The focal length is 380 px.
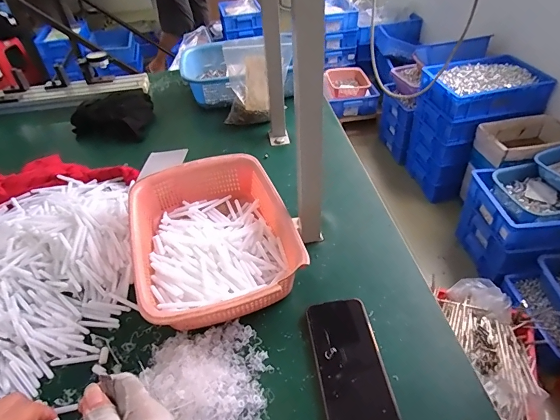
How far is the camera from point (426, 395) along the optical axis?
414 millimetres

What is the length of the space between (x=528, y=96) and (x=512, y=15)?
0.69 m

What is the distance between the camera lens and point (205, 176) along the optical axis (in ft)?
2.10

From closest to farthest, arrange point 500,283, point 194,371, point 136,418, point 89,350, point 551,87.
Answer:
point 136,418 < point 194,371 < point 89,350 < point 500,283 < point 551,87

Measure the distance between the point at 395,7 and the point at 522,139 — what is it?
3.792ft

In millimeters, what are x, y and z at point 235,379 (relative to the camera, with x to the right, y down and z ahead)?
(-51, 193, 430)

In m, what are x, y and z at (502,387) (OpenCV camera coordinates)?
(0.545, 0.435, 0.927)

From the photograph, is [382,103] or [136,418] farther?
[382,103]

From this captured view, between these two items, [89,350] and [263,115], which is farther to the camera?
[263,115]

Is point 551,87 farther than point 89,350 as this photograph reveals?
Yes

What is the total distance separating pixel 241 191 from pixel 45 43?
220.6cm

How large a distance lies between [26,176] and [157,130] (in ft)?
0.91

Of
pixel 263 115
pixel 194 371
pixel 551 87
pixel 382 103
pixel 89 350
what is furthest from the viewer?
pixel 382 103

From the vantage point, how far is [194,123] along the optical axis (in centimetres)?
89.2

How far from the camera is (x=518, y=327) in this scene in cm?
106.2

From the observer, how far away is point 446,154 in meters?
1.50

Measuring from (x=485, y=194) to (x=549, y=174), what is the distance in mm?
216

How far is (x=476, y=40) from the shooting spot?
5.174 feet

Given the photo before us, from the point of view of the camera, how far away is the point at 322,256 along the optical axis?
1.867 feet

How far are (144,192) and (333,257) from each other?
31.5cm

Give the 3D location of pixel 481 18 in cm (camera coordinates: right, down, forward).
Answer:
(98.4, -93.8, 185.1)

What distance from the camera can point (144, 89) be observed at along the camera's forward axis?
0.98 m

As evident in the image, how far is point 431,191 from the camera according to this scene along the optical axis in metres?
1.60
